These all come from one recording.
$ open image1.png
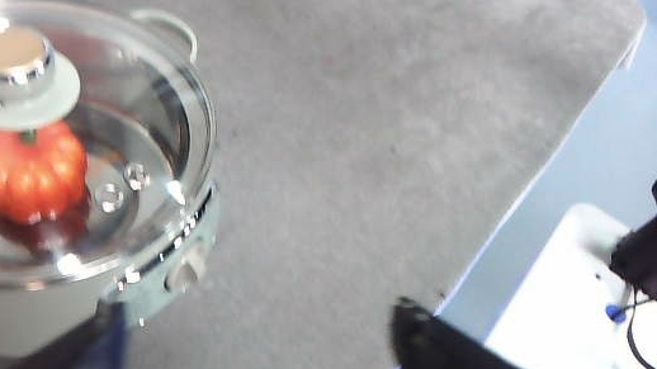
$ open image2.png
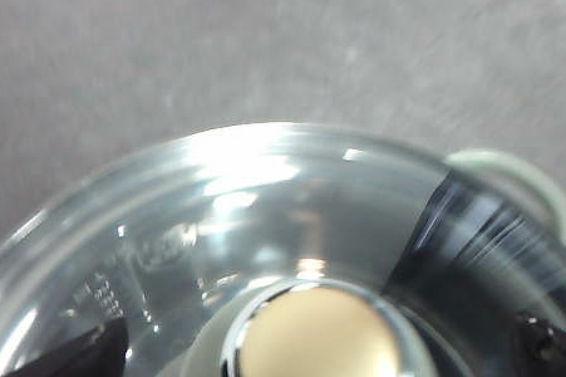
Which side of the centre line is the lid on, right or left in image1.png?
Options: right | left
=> left
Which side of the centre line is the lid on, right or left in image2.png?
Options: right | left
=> right
